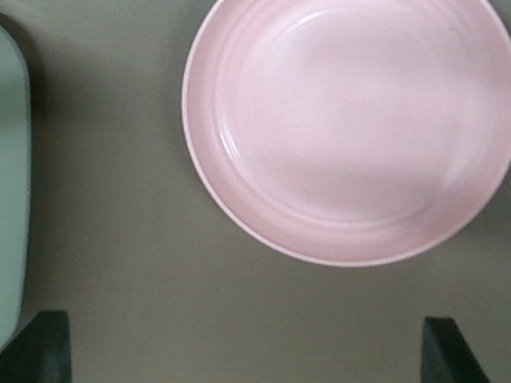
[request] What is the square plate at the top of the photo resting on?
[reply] The plate is round, not square, and it rests on a plain grey-brown surface.
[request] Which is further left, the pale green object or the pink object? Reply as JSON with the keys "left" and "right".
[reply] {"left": "pale green object", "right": "pink object"}
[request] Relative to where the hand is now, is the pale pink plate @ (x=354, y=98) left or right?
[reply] right
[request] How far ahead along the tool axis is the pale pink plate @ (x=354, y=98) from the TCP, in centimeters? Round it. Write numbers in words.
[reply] twenty-one centimetres
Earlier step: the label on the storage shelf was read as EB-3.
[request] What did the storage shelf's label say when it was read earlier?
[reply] It said EB-3.
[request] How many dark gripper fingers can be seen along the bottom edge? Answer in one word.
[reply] Two
